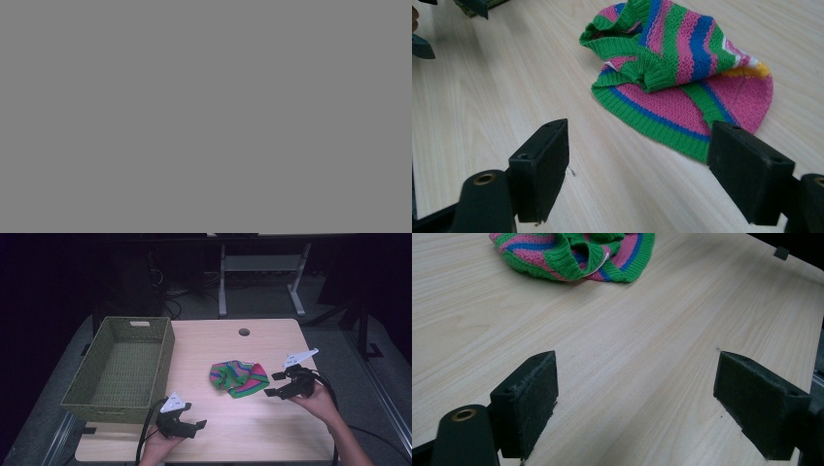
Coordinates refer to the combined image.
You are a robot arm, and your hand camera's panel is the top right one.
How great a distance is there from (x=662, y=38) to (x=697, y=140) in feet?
0.317

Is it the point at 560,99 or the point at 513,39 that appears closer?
the point at 560,99

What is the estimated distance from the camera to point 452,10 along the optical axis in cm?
34.5

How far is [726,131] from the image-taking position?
85 mm

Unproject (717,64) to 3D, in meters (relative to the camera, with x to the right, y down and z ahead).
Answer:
(0.083, -0.043, 0.174)

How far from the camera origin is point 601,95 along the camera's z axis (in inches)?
8.68

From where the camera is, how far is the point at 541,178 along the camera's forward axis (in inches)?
2.66

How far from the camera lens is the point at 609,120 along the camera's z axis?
21.1cm

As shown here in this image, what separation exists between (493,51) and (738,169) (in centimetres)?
31.6

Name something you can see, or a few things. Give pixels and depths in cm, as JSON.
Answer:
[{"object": "knit", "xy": [683, 73], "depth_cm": 18.2}]

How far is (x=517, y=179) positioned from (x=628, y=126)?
147 millimetres

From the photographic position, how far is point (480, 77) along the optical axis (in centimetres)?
26.6

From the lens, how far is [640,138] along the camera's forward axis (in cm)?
19.7

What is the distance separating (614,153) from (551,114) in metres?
0.082

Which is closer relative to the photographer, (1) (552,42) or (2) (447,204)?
(2) (447,204)

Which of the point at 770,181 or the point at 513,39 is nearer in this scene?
the point at 770,181

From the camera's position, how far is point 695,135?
0.189 meters

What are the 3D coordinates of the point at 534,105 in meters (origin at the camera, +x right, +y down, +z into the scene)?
(-0.091, -0.012, 0.233)
